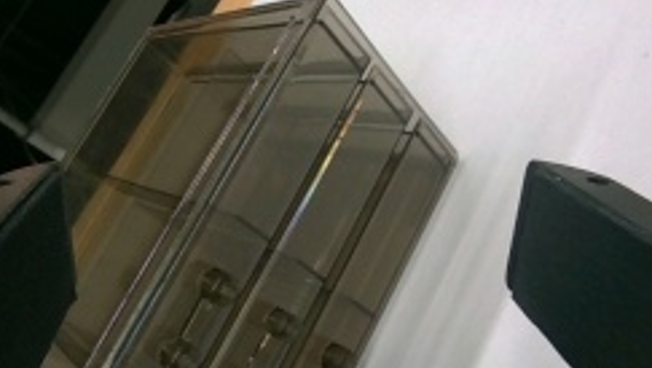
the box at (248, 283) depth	19.8 centimeters
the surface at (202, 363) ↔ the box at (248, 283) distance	3.1 centimeters
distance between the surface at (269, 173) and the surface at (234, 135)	1.9 centimeters
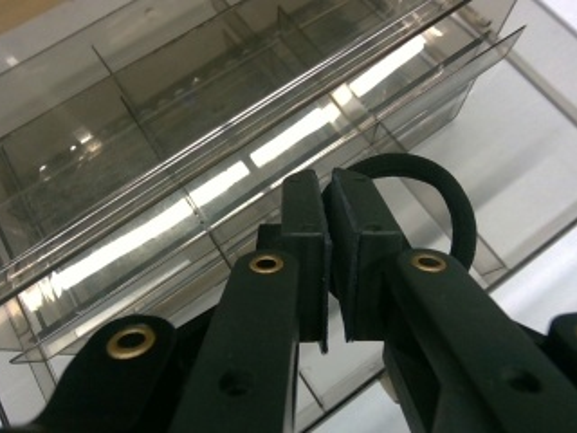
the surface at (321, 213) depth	9.3 centimeters
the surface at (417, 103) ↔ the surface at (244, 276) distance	14.7 centimeters
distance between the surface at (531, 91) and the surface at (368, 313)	22.9 centimeters
